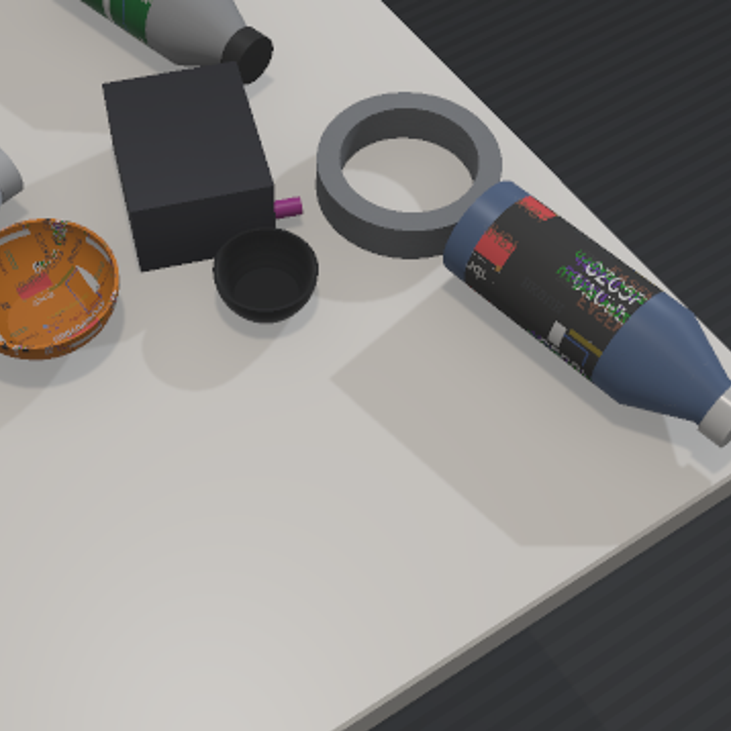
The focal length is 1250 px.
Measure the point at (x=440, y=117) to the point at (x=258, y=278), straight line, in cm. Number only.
14.2
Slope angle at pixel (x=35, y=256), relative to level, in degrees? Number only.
53
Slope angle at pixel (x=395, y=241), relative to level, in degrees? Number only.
90
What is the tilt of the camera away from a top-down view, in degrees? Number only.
33
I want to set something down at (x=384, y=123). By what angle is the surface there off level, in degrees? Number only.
89
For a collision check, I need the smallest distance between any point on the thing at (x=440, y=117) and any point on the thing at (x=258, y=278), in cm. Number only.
3.0
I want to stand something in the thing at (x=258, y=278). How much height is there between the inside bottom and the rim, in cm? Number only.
2.2
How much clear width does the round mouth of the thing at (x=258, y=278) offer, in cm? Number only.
5.1
